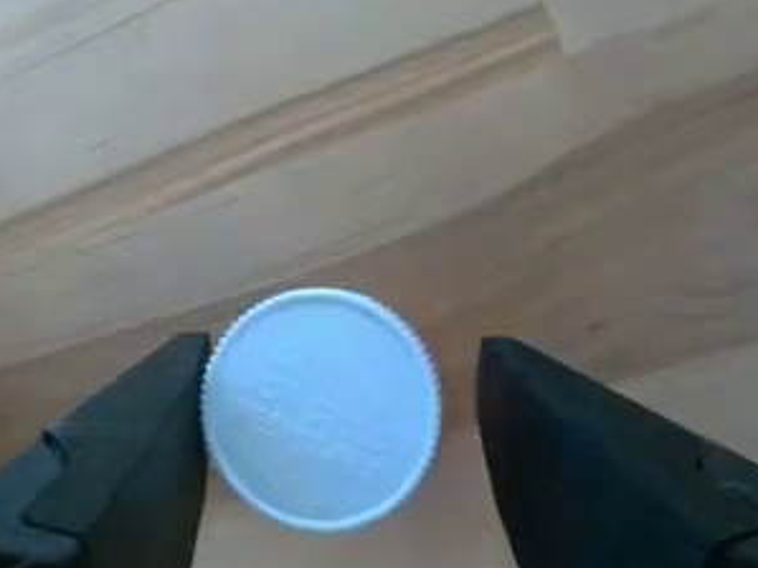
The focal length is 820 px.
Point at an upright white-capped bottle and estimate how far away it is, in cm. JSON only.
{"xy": [320, 412], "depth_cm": 9.4}
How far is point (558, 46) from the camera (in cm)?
14.7
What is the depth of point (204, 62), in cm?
16.2
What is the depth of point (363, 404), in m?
0.094
